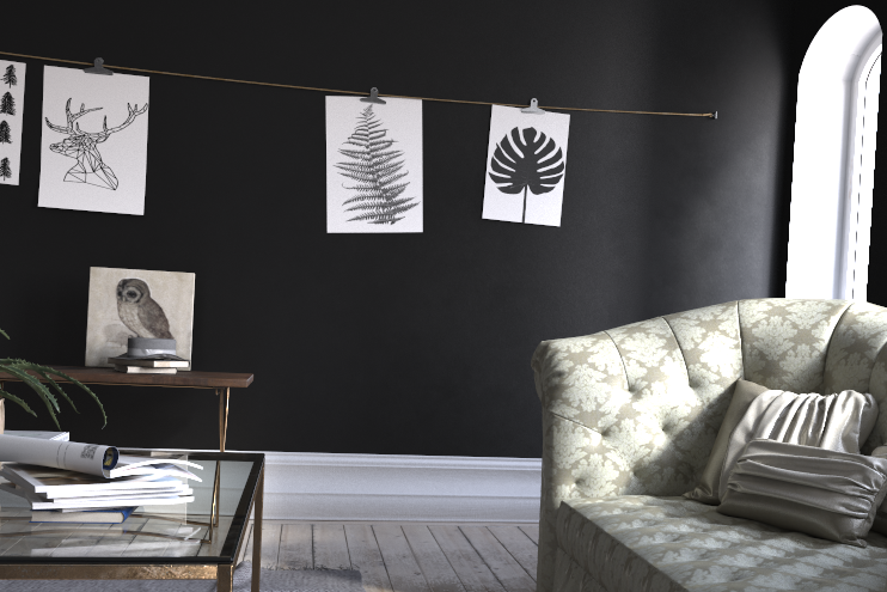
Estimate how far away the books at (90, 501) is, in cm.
205.3
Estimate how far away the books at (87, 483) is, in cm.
203.9
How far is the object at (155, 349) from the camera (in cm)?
446.7
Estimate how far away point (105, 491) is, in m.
2.062
